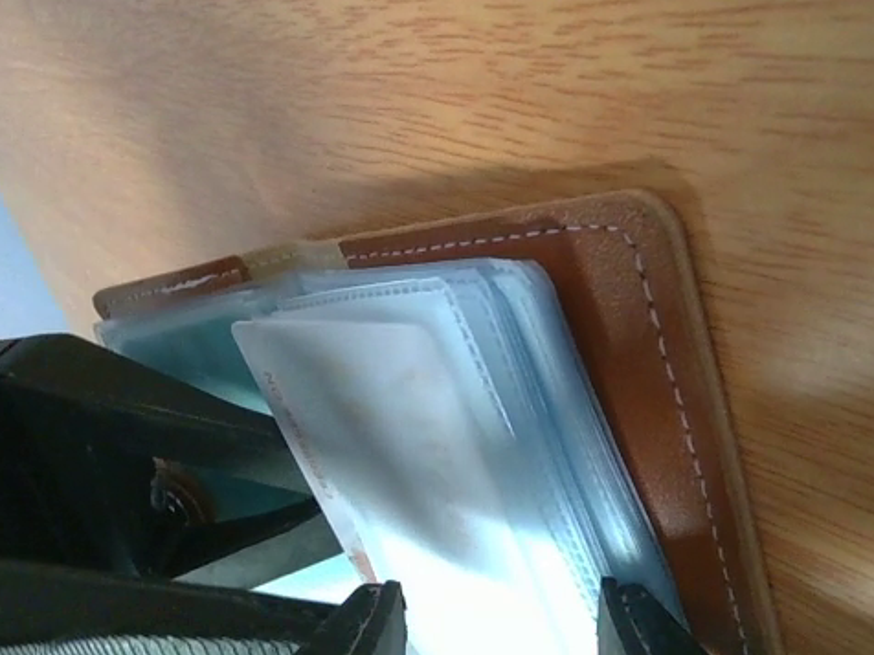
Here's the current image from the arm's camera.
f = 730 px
(1) Compute the depth of the brown leather card holder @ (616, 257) in camera coordinates.
Options: 51 mm | 73 mm
Solution: 73 mm
(2) Tell me if the brown leather card holder is further right than the fingers.
Options: Yes | No
Solution: Yes
(3) Relative to the claw's center line in the wrist camera, how far up or down is the brown leather card holder?
Options: up 50 mm | down 50 mm
Solution: up 50 mm
